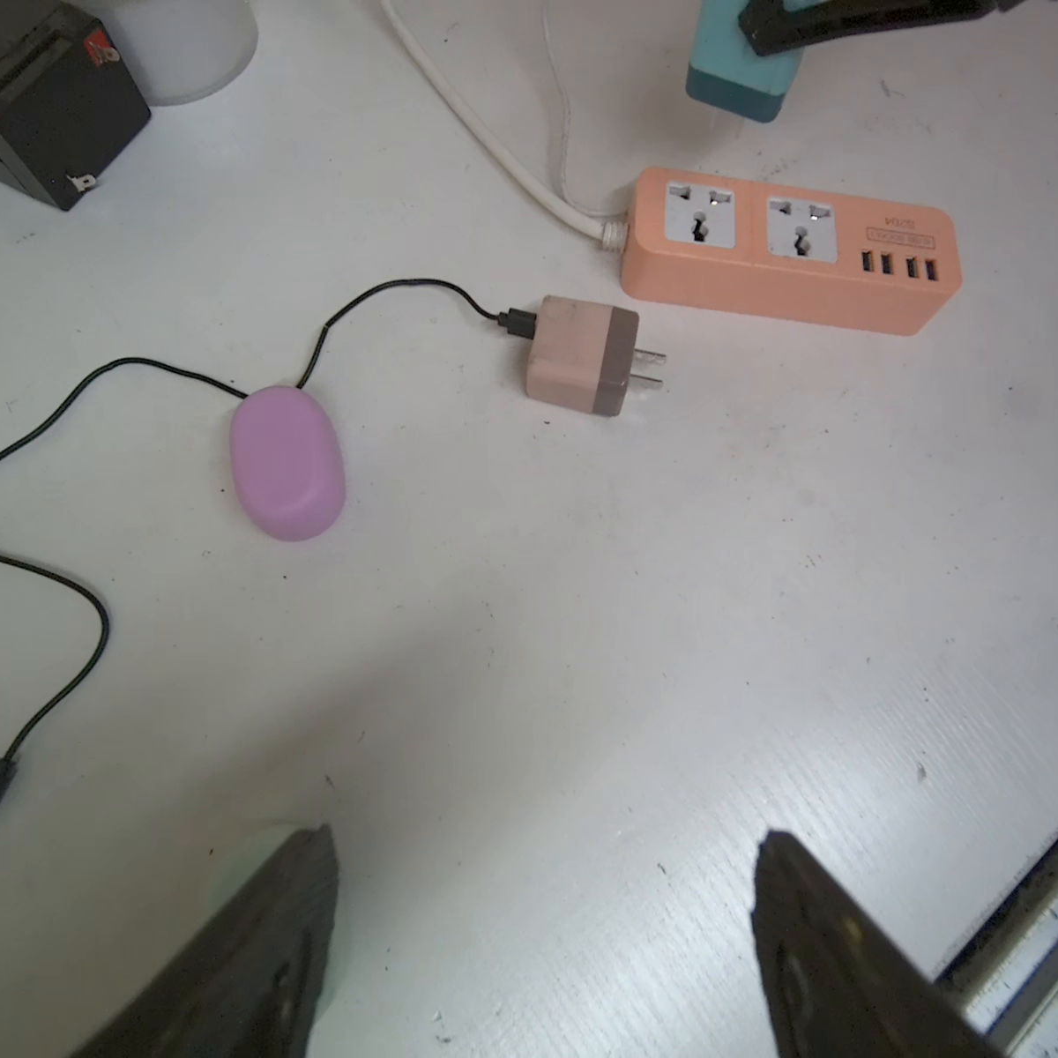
In the camera's frame, with x right, y down, z forward, what is the (x, y, z) position of the orange power strip in millimeters?

95, -120, 272

Please state where the connector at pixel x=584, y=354 is relative to the camera as three numbers (x, y, z) in millimeters, using axes x right, y down, z forward.

18, -70, 257

